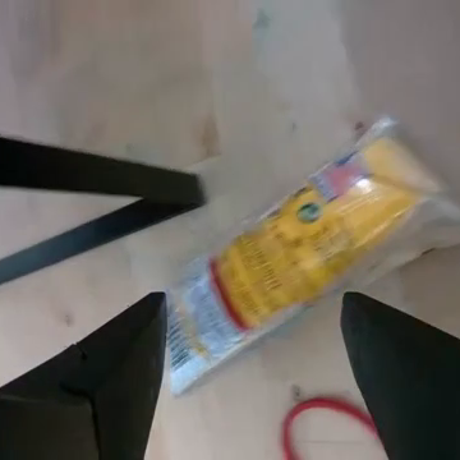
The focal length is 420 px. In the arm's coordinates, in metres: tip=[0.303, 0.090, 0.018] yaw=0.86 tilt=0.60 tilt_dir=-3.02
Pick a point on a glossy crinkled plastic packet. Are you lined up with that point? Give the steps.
Glossy crinkled plastic packet: pixel (313, 249)
Spot straight below the gripper: (258, 304)
Offset right in the picture ≈ 0.016 m
Offset up in the picture ≈ 0.015 m
Picture right, in the arm's axes = (cos(yaw), sin(yaw)) = (cos(0.86), sin(0.86)) = (0.652, 0.758)
Picture up, in the arm's axes = (-sin(yaw), cos(yaw)) = (-0.758, 0.652)
Move = offset right × picture right + offset up × picture up = 0.016 × (0.652, 0.758) + 0.015 × (-0.758, 0.652) = (-0.001, 0.022) m
Target = tip + move = (0.303, 0.090) + (-0.001, 0.022) = (0.302, 0.112) m
Length of the move = √((-0.001)² + 0.022²) = 0.022 m
Lined up (within 0.02 m)? 0.022 ≥ 0.02, so no
